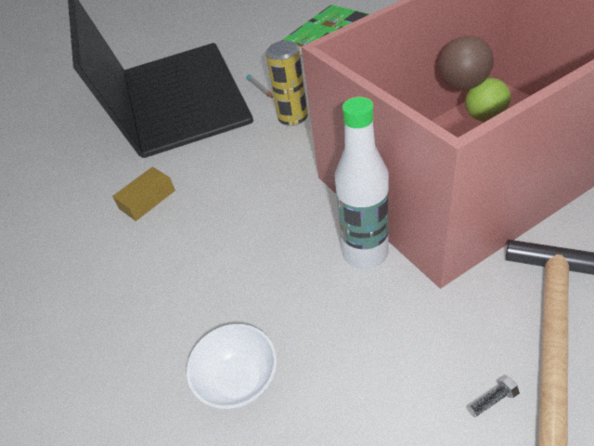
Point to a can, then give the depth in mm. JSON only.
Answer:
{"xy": [287, 82], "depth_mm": 836}

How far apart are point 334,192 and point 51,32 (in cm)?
94.2

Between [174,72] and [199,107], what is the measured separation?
5.80 inches

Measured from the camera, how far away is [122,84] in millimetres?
993

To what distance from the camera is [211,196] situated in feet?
2.663

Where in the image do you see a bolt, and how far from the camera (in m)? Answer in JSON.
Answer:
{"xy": [495, 396], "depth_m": 0.539}

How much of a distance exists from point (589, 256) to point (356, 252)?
265mm

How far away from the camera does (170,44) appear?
116.2 centimetres

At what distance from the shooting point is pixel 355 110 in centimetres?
52.9

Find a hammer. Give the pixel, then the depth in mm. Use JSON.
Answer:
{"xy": [556, 326], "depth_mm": 570}

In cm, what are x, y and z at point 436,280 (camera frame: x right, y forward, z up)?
(16.8, 64.5, -6.9)

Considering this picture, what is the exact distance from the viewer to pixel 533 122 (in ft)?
1.754

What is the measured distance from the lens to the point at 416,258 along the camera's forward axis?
0.663m

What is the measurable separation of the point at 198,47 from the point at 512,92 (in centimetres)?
62.7

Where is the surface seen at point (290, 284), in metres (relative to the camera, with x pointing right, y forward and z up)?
(-0.008, 0.680, -0.080)

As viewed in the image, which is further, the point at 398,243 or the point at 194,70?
the point at 194,70

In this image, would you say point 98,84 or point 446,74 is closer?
point 446,74

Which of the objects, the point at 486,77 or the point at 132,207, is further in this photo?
the point at 132,207

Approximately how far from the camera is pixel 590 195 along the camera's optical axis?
0.718 meters

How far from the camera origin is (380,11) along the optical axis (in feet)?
2.229

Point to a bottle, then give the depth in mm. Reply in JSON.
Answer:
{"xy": [362, 190], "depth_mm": 580}
